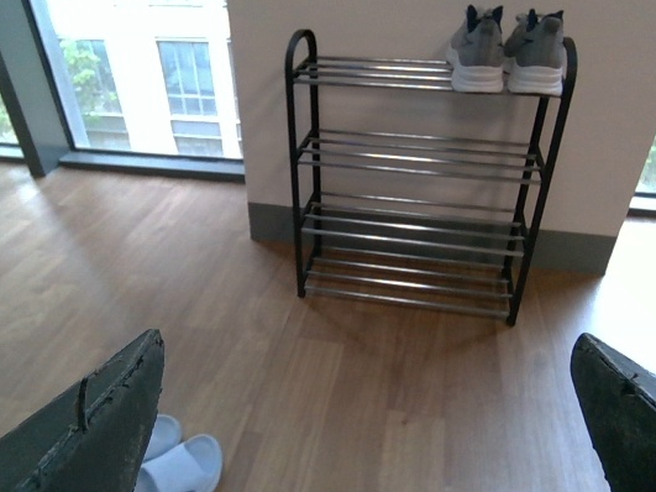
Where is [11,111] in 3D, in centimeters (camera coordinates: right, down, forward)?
(-107.1, -45.4, 164.1)

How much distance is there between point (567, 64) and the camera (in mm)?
741

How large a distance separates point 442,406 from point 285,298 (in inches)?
16.52

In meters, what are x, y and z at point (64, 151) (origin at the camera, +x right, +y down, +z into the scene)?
(-0.974, -0.350, 1.802)

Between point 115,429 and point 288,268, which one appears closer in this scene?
point 115,429

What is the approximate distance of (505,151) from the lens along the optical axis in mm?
1130

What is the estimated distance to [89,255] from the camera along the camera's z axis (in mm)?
1288

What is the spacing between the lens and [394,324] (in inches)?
41.46

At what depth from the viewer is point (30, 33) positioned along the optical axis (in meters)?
1.61

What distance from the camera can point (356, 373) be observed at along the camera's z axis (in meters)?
0.94

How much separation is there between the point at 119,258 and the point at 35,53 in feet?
2.94

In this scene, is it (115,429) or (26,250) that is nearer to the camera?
(115,429)

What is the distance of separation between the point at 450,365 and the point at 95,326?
0.75 meters

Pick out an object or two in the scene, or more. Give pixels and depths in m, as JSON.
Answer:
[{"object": "grey sneakers", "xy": [507, 51], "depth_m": 0.812}]

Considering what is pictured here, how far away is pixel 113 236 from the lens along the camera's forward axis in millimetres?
1358

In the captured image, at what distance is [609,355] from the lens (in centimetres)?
8.9

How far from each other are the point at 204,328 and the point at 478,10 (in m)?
0.86

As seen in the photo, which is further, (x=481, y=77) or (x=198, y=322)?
(x=198, y=322)
